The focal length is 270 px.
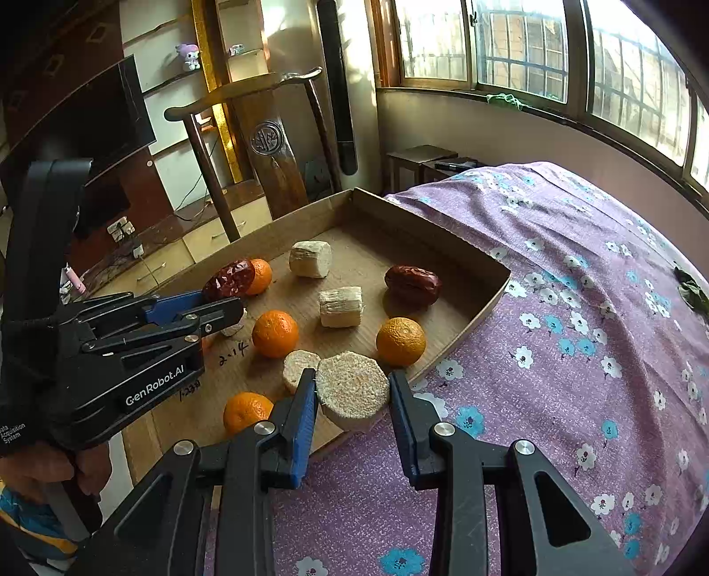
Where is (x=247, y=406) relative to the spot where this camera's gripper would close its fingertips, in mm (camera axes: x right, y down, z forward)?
(-60, 21, 11)

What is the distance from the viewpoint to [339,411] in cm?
9.8

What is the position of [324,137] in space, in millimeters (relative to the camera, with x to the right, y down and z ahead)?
(-78, -509, 706)

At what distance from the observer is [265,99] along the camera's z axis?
562 mm

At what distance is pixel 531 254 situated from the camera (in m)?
0.266

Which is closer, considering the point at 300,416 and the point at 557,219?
the point at 300,416

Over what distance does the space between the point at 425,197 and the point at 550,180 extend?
1.089 feet

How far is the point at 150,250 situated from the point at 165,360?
1.671m

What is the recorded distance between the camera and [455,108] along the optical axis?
1167mm

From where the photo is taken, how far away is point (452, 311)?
0.216 m

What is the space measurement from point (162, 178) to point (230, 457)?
81.69 inches

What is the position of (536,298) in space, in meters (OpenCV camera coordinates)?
(0.183, -0.007, 0.223)

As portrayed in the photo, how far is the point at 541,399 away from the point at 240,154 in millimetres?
2041

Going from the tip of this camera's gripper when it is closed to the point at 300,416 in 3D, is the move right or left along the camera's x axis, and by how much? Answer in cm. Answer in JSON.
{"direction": "left", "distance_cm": 1.8}

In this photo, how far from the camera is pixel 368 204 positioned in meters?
0.291

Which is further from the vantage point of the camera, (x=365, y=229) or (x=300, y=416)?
(x=365, y=229)

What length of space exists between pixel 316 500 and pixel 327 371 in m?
0.096

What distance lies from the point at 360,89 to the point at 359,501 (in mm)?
1932

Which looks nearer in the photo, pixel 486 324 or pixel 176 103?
pixel 486 324

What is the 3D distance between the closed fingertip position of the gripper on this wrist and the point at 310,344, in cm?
8.2

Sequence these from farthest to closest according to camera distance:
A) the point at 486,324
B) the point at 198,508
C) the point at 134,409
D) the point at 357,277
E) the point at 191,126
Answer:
1. the point at 191,126
2. the point at 357,277
3. the point at 486,324
4. the point at 134,409
5. the point at 198,508

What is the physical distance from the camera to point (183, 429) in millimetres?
160

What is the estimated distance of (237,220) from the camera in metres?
1.509

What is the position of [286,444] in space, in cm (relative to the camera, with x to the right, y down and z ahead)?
(-1.9, 4.1, 7.1)

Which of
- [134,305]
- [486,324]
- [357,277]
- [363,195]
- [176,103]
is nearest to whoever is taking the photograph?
[134,305]

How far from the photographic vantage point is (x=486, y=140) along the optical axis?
114.0 centimetres

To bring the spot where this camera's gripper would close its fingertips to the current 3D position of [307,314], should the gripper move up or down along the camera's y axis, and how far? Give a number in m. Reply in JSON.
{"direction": "up", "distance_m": 0.029}
